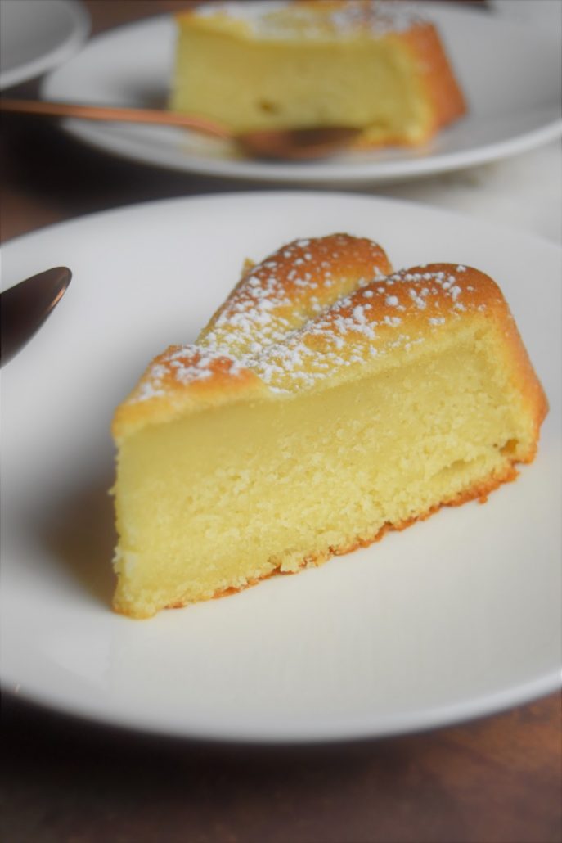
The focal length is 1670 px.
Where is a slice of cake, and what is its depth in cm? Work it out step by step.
Location: (315, 421)
Opposite edges: (119, 529), (510, 316)
Size in the image = √((510 - 119)² + (529 - 316)²) = 445 px
Real size ≈ 10.0 cm
Depth = focal length × real size / size in the image = 1670 × 10.0 / 445 = 37.5 cm
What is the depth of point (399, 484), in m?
0.383
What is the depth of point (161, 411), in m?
0.345
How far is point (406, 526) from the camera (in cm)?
37.7
